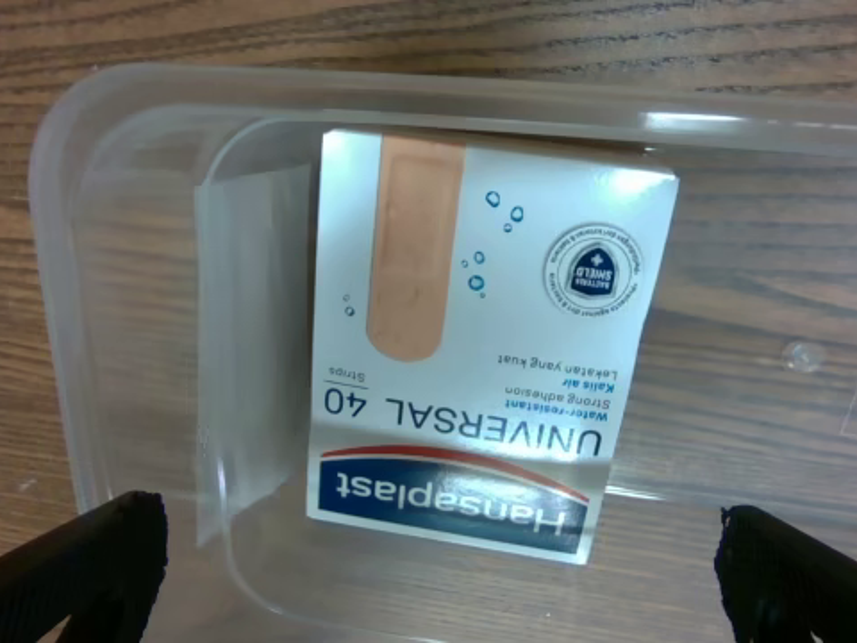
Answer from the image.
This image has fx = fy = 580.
Q: Relative to my gripper, is the container at x=99, y=322 on the left or the right?
A: left
Q: what's the forward distance to the container at x=99, y=322 from the fingertips along the gripper's axis
A: ~4.3in
